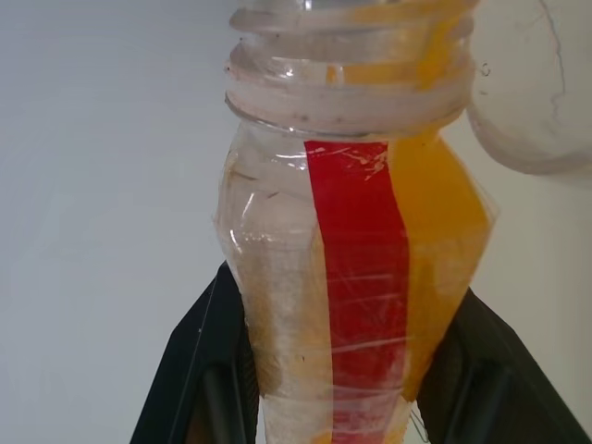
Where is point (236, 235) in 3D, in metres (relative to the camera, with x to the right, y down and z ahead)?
(-0.010, 0.002, 0.062)

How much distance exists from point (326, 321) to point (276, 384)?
20 mm

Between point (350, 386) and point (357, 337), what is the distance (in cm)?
1.2

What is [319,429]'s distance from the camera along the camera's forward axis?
77 mm

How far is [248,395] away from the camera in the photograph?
70 millimetres

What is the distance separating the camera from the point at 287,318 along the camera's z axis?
0.210 ft

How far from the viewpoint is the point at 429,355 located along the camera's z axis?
68mm

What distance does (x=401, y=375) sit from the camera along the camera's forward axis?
0.069 metres

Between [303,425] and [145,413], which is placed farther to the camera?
[303,425]

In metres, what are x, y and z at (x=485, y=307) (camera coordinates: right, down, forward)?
(0.036, 0.016, 0.069)

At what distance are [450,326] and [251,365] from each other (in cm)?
3.8

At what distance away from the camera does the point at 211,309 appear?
6.8cm

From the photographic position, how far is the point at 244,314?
6.8cm

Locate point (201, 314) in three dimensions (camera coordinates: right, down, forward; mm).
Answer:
(-18, 17, 67)

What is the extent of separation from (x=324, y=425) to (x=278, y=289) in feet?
0.114

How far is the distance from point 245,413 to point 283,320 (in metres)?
0.021

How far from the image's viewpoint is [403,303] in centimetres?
6.1

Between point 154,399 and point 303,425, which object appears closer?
point 154,399

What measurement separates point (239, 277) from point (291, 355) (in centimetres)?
1.7

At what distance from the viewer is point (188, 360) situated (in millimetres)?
61
